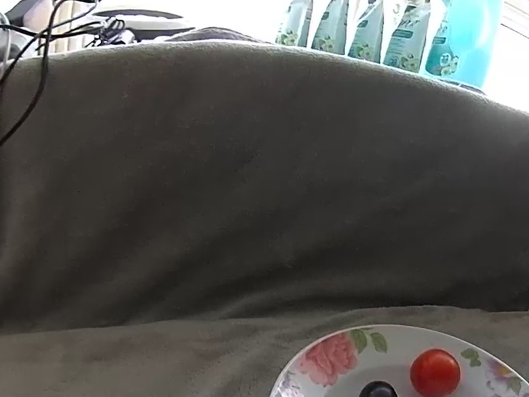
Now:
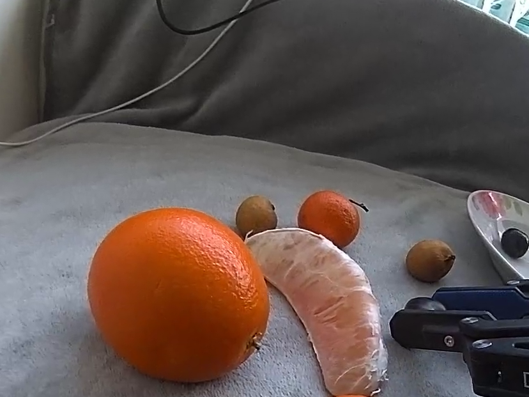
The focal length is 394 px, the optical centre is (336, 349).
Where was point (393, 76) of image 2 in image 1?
[174, 187]
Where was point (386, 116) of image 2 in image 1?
[183, 244]
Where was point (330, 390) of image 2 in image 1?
out of view
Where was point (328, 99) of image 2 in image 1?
[105, 245]
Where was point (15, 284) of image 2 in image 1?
out of view
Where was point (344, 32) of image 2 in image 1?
[94, 150]
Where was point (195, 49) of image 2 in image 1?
out of view
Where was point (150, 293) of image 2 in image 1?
out of view
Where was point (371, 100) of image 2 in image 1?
[157, 229]
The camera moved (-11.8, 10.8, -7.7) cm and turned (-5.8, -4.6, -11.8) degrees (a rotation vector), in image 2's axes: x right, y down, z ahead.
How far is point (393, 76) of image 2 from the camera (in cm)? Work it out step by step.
Same point in image 1: (174, 187)
Lens distortion: too large to triangulate
Depth ≈ 30.7 cm
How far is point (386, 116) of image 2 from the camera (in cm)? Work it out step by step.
Same point in image 1: (183, 244)
Lens distortion: too large to triangulate
Depth ≈ 33.9 cm
